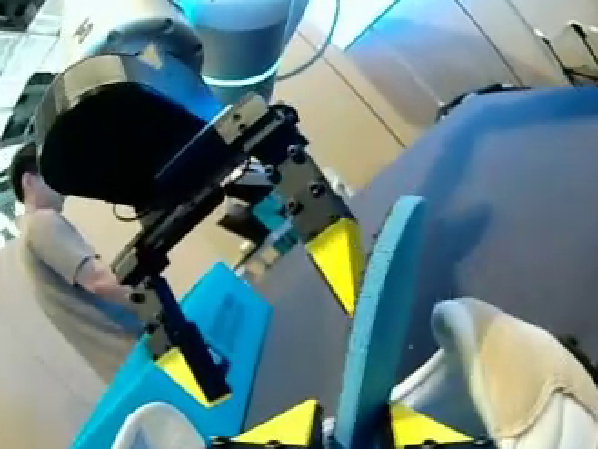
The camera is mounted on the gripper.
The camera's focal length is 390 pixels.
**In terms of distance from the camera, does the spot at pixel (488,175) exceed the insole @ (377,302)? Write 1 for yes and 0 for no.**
1

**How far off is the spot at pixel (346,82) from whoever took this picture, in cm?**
217.2 centimetres

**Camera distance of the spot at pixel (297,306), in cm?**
63.0 centimetres

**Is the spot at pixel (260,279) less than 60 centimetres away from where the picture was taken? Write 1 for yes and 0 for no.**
0

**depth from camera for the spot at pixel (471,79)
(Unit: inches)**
73.7 inches

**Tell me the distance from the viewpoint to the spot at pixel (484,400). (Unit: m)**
0.086 metres

